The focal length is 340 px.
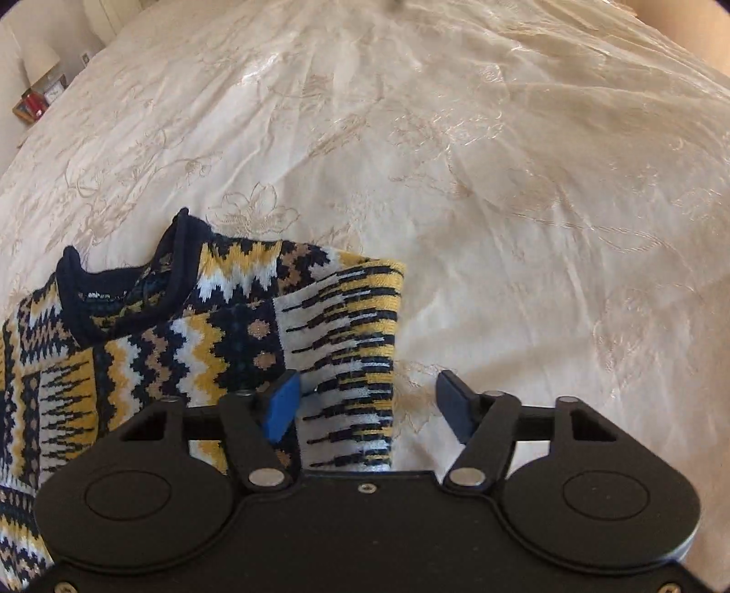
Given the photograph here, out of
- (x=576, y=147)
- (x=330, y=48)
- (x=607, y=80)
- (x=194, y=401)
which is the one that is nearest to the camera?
(x=194, y=401)

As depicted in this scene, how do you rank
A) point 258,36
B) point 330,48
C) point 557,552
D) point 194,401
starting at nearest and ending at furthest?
1. point 557,552
2. point 194,401
3. point 330,48
4. point 258,36

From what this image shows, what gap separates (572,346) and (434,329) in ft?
0.254

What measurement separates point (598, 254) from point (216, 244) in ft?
0.798

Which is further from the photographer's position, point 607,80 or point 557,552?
point 607,80

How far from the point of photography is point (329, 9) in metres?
0.485

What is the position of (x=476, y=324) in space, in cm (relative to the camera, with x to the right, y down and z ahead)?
(5.7, 1.3, 17.4)

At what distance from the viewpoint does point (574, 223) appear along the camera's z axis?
0.174m

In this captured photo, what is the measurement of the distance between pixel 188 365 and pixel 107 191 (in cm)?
26.0

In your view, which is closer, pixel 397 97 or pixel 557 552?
pixel 557 552

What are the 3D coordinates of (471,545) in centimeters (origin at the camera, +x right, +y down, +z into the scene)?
(1.6, 3.7, 4.0)

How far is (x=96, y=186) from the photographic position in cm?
28.9

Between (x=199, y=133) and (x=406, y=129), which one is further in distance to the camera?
(x=199, y=133)

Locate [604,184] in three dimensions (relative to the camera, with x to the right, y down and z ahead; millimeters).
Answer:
(151, -74, 170)

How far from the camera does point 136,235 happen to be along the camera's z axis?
0.242 meters

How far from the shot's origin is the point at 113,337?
199 millimetres

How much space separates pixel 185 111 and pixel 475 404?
0.439 m

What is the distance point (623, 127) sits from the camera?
179 millimetres

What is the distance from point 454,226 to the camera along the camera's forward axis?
0.198 m

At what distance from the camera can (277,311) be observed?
0.186 m

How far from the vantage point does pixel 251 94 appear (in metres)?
0.311

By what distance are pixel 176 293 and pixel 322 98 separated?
0.738 feet

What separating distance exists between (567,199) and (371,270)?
0.131 m
